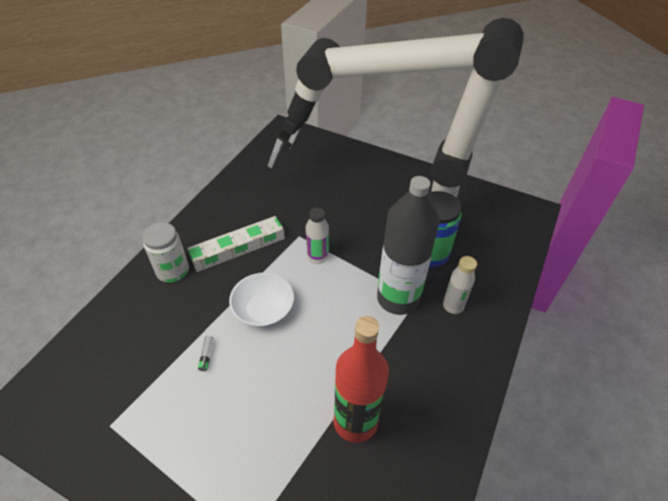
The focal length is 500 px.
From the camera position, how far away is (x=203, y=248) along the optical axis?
1.051 m

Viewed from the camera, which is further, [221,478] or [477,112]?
[477,112]

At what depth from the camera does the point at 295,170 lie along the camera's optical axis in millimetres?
1270

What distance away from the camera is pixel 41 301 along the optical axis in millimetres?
2105

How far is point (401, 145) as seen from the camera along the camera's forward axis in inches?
111.55

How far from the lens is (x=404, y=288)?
3.019 feet

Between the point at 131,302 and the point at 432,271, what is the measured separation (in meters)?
0.624

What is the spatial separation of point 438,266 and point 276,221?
36.9 centimetres

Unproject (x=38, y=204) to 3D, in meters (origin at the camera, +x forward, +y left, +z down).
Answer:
(2.482, 1.476, -0.228)

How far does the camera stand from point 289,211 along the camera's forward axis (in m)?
1.174

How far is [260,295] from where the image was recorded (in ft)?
3.314

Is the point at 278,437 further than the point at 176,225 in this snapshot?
No

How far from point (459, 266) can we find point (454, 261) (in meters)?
0.176

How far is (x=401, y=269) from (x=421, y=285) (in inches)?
3.18

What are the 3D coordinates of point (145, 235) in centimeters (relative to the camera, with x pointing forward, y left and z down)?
(95.9, 36.4, -2.8)

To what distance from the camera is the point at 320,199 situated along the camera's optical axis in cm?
120.1

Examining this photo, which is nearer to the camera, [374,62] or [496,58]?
[496,58]
